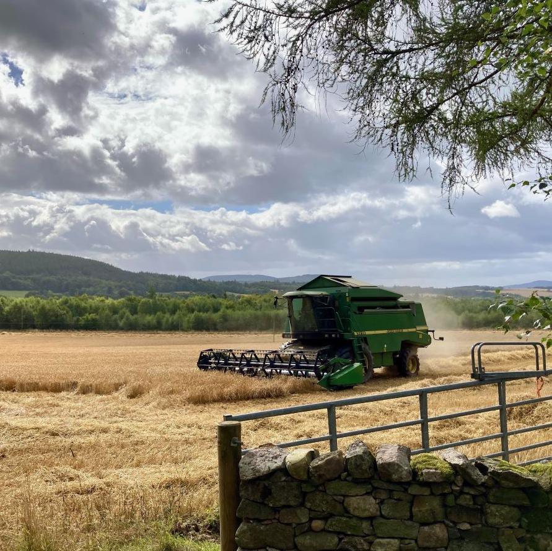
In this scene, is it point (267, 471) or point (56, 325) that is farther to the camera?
point (56, 325)

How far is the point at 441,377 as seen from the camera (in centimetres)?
1850

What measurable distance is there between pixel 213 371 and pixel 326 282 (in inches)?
174

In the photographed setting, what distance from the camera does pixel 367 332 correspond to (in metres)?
17.8

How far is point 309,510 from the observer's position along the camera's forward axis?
406cm

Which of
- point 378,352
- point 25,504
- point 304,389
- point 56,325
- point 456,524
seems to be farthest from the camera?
point 56,325

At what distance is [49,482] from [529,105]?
22.8ft

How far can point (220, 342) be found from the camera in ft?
142

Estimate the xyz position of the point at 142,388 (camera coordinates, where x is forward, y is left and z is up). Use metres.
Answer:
(15.23, 3.38, -2.86)

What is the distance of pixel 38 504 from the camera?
6.05m

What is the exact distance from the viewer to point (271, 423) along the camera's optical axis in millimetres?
10828

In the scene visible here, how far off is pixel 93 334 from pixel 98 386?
1654 inches

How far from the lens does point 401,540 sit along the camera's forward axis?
13.0ft

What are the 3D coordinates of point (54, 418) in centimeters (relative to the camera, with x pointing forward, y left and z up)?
(1155, 424, -274)

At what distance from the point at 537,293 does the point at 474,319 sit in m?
56.6

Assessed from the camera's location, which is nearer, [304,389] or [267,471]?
[267,471]

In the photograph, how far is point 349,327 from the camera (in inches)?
685

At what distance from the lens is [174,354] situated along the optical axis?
29.3m

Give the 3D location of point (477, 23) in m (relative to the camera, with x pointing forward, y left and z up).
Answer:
(5.66, -1.89, 2.37)

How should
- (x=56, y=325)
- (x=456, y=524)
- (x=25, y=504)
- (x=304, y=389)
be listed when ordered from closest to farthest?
(x=456, y=524) → (x=25, y=504) → (x=304, y=389) → (x=56, y=325)

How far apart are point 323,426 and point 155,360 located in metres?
15.7

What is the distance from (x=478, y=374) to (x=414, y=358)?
1381 cm
